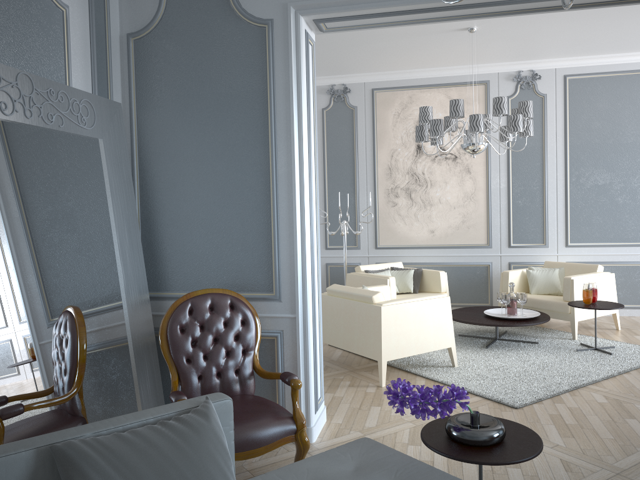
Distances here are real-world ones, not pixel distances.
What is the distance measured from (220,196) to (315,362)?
3.32 feet

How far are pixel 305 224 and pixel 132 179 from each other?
94 cm

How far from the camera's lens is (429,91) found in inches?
245

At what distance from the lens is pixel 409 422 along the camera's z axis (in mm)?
3119

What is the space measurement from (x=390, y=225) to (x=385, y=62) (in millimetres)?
1791

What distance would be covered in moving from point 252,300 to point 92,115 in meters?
1.20

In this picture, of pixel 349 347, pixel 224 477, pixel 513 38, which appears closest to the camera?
pixel 224 477

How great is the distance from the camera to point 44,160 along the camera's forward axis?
229cm

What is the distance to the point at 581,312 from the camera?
4.93 metres

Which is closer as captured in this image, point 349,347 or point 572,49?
point 349,347

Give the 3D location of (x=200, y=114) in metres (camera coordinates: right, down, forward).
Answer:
(-0.63, -0.61, 2.92)

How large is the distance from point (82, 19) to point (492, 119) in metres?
3.70

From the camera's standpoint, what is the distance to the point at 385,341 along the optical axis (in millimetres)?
3776

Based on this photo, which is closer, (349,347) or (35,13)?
(35,13)

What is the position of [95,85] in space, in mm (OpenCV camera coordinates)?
(-1114, -718, 2755)

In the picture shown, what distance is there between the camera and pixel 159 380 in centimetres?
289

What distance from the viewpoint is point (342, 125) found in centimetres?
643

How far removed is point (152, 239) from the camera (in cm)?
301

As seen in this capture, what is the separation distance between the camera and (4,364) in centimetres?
195

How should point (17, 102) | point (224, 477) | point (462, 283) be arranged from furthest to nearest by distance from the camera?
point (462, 283) > point (17, 102) > point (224, 477)

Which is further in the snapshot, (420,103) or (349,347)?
(420,103)

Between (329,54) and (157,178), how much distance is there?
9.96 ft

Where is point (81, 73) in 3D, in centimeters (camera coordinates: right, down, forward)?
(-115, -75, 266)
